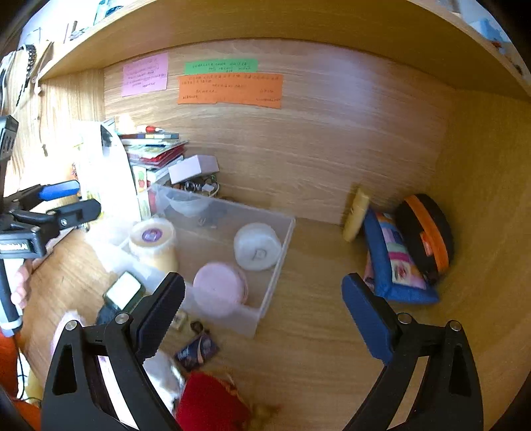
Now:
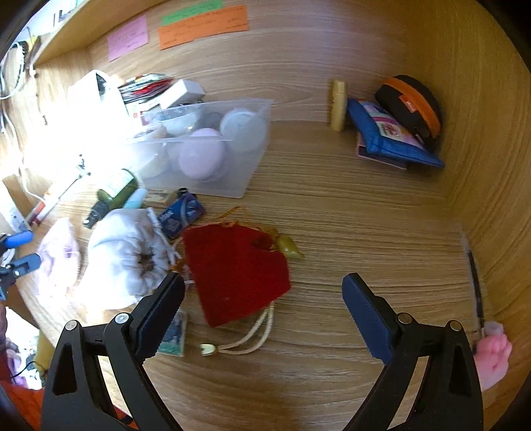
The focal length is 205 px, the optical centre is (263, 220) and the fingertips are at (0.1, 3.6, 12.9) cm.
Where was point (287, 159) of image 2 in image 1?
[299, 287]
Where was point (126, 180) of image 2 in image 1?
[133, 292]
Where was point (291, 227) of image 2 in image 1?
[296, 374]
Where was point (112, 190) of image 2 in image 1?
[118, 301]
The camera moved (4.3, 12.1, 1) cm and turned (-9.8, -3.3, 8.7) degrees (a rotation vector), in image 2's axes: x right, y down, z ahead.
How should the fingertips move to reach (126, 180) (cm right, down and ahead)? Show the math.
In image 1: (133, 292)
Lens distortion: too large to triangulate
Depth by eye ≈ 21.6 cm
Right of the camera ≈ -17.5 cm
Down from the camera ≈ -5.1 cm
Offset = (right, down, depth) - fingertips = (-17.5, -5.1, 21.6) - (0.1, 3.6, 12.9) = (-17.6, -8.7, 8.7) cm
If I closed now, would that point be between the fingertips? no
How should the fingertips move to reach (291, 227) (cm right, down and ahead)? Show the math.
In image 1: (296, 374)
Lens distortion: too large to triangulate
Depth by eye ≈ 18.6 cm
Right of the camera = (x - centre x) · depth / focal length = (291 - 263) · 18.6 / 205 = 2.5 cm
Down from the camera = (y - centre y) · depth / focal length = (227 - 220) · 18.6 / 205 = 0.6 cm
Offset = (right, down, depth) - fingertips = (2.5, 0.6, 18.6) - (0.1, 3.6, 12.9) = (2.4, -3.0, 5.7) cm
If I closed now, would that point be between the fingertips? no
